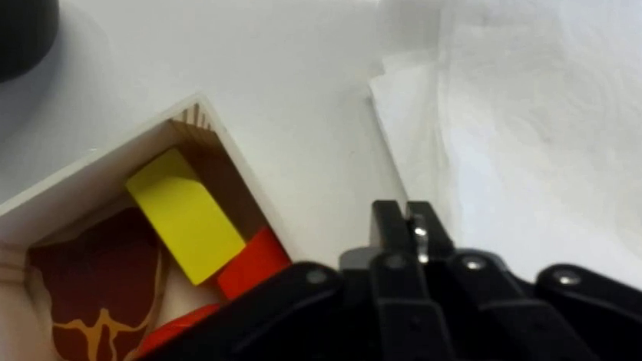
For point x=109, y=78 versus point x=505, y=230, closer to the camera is point x=505, y=230.
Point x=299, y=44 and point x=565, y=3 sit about 136 mm from each other.
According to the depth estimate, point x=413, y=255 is 134 mm from the camera.
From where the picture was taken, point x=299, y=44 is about 305 mm away.
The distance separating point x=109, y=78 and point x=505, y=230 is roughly 217 mm.
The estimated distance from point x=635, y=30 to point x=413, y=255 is 224 mm.
